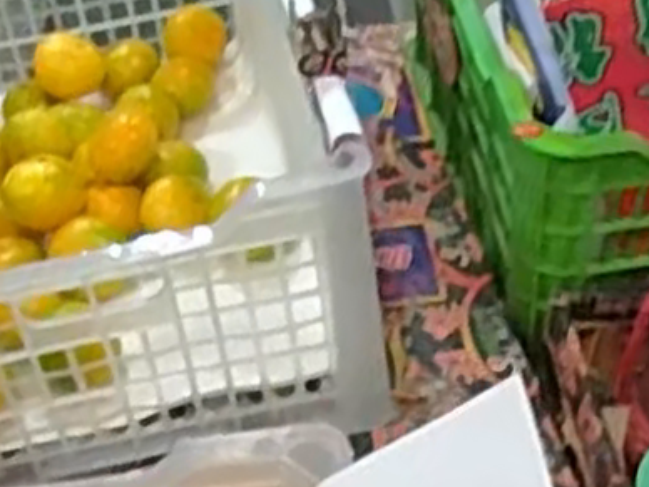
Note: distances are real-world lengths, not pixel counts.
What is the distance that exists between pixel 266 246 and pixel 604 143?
8.47 inches

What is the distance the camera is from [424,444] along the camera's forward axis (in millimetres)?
486

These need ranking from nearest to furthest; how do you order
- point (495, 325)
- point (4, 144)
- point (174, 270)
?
point (174, 270), point (495, 325), point (4, 144)

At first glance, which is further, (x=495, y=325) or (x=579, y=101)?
(x=495, y=325)

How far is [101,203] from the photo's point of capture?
941 mm

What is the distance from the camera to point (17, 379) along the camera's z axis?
2.538ft

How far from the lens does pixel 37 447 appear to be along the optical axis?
0.800 meters

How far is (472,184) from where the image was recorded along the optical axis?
1.007 m

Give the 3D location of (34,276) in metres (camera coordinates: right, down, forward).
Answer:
(-0.171, 0.020, 0.705)

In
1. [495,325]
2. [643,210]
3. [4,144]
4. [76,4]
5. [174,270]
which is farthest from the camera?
[76,4]

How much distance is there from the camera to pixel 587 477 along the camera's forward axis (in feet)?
2.469

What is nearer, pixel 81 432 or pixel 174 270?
pixel 174 270

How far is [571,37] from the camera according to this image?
68.6 cm

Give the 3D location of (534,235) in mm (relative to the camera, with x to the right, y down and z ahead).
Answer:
(139, -5, 811)

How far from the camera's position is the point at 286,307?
0.758 meters

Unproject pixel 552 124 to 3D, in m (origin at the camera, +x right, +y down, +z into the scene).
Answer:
(0.138, -0.072, 0.746)

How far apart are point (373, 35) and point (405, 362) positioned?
18.59 inches

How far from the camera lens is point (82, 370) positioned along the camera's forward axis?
2.491 feet

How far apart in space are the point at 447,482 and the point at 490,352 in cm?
40.8

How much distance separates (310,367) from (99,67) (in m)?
0.425

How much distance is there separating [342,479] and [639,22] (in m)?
0.325

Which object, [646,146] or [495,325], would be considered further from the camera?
[495,325]

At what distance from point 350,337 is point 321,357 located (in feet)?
0.078
